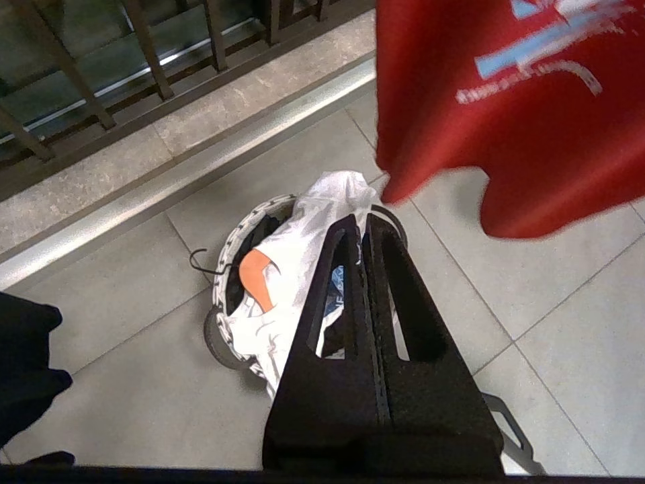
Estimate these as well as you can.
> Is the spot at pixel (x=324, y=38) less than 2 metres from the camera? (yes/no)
Yes.
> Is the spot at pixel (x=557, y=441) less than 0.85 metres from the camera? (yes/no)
No.
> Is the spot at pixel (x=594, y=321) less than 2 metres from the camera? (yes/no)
Yes.
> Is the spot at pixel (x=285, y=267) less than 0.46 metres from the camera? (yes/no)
No.
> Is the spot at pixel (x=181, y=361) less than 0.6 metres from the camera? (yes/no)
No.
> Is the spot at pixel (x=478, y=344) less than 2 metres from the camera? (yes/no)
Yes.
